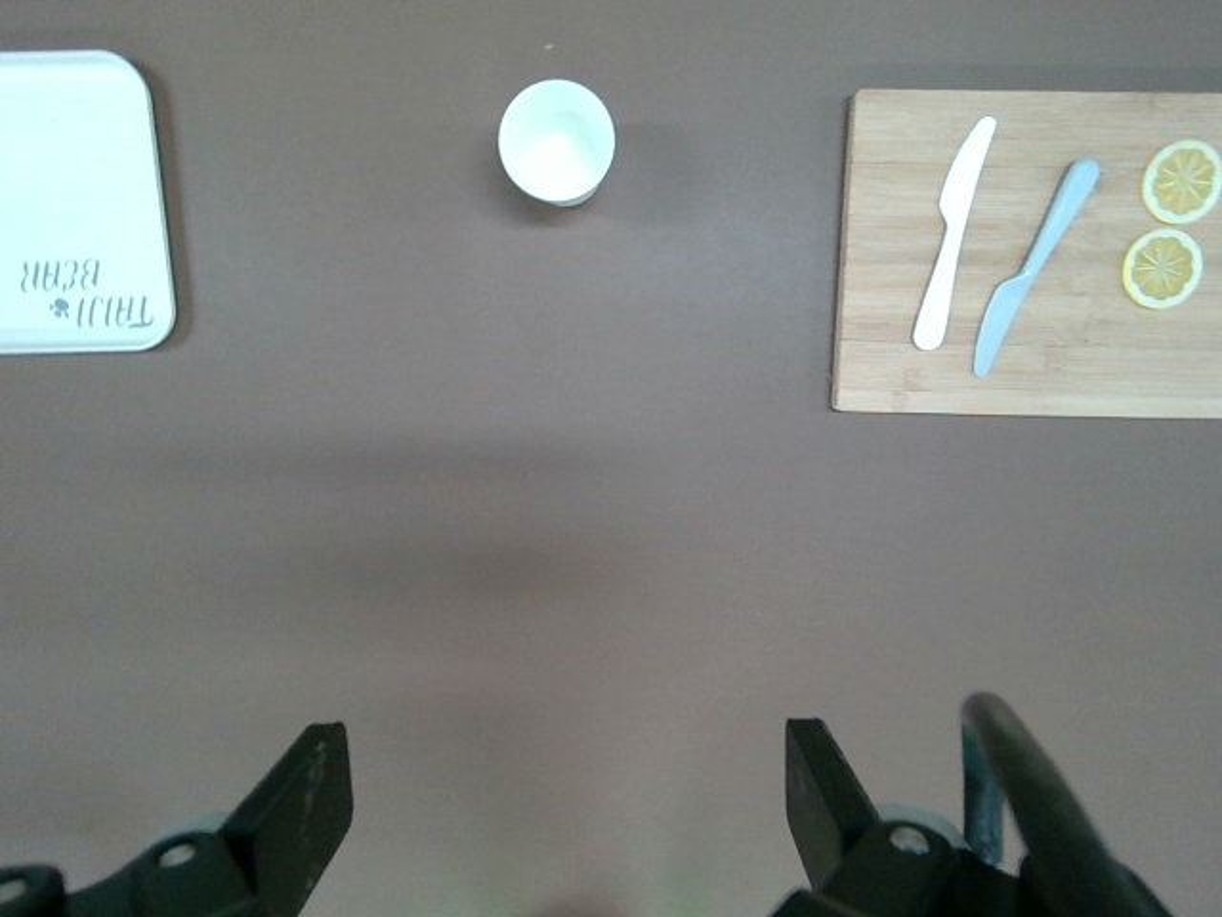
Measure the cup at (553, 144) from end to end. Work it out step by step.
Actual span ≈ 7.6 cm
Opposite edges: (529, 194), (583, 87)
Span in the image = sqrt((583 - 529)^2 + (194 - 87)^2) = 120 px
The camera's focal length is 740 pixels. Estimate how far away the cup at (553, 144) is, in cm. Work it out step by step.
Distance = focal length * actual span / span in the image = 740 * 7.6 / 120 = 46.9 cm
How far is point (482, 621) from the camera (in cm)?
62.6
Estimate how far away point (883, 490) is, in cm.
60.2
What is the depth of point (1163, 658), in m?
0.622
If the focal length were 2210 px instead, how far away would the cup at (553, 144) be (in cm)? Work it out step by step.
Distance = focal length * actual span / span in the image = 2210 * 7.6 / 120 = 140.0 cm
